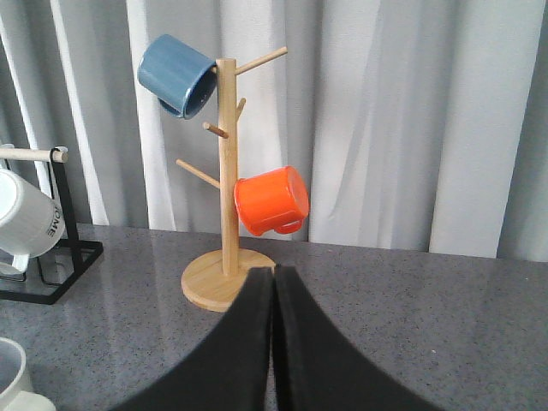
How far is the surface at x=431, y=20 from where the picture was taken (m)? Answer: Approximately 0.538 m.
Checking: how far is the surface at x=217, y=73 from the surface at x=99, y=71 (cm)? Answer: About 26.9 cm.
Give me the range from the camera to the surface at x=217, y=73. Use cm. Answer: About 46.8 cm.
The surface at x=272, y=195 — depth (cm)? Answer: Approximately 48.7 cm.
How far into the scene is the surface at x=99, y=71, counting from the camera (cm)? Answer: Looks like 64.0 cm.
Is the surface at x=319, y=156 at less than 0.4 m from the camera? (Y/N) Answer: N.
